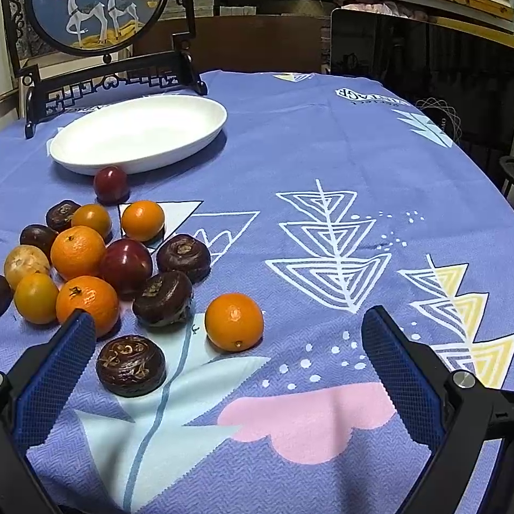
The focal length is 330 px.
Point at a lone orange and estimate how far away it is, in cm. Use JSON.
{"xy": [234, 320], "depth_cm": 18.4}
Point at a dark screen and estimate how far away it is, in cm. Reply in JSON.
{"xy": [426, 66], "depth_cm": 110.5}
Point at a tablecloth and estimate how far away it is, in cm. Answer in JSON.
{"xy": [336, 152], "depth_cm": 41.7}
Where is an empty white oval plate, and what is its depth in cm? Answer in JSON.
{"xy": [138, 134], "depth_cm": 48.8}
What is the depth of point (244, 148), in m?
0.440
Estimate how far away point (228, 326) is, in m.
0.183
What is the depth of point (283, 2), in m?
1.219
